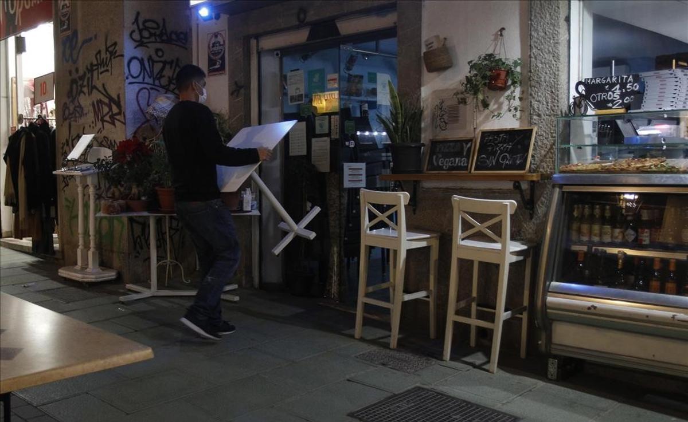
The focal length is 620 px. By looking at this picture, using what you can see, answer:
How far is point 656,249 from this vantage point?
3436mm

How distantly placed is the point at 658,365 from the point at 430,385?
1.20 meters

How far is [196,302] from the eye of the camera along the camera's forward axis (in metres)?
4.35

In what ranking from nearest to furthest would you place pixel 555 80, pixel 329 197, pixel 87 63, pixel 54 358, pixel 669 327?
pixel 54 358
pixel 669 327
pixel 555 80
pixel 329 197
pixel 87 63

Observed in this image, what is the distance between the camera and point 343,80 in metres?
5.54

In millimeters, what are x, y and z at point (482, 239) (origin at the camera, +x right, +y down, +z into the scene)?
(953, 197, 4285)

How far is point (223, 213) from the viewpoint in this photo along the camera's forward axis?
436cm

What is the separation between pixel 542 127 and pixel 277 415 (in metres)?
2.48

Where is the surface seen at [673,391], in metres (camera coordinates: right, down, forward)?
(1.85, 1.02, 3.49)

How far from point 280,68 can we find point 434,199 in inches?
94.0

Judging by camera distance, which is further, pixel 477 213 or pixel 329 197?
pixel 329 197

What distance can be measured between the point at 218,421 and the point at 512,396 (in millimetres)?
1572

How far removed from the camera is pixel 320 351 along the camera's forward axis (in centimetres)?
418

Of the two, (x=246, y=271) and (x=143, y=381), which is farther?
(x=246, y=271)

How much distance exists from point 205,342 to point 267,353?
54cm

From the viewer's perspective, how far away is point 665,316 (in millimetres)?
3133

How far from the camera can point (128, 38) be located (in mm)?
6477

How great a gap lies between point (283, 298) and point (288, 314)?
2.04ft

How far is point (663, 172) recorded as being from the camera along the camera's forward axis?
329 centimetres

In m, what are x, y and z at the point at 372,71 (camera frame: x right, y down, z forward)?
(0.26, -1.27, 5.65)

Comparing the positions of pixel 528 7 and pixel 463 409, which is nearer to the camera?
pixel 463 409

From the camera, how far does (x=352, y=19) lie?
5.35 meters

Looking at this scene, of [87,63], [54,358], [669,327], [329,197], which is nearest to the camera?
[54,358]
